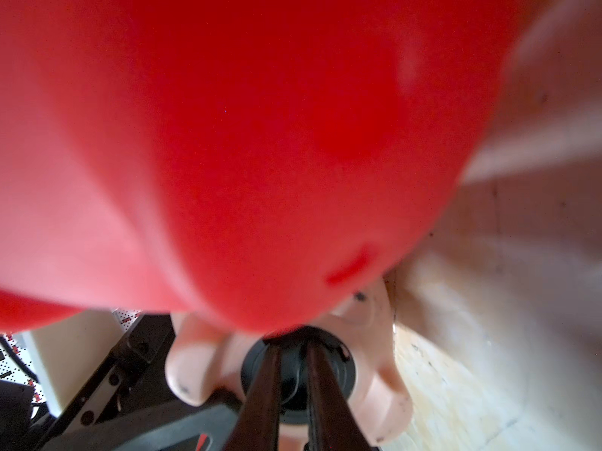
The camera sees the point at x=265, y=377 at a depth of 7.4 centimeters.
The camera depth at the point at x=294, y=354 is 9.0 centimeters.
The estimated distance from the point at x=294, y=354 to the point at x=529, y=342 is 6.9 centimeters.
The camera is separated from the point at x=58, y=427 by 12.0 centimeters.
The distance from the camera to the point at x=529, y=342 is 7.2 centimeters.
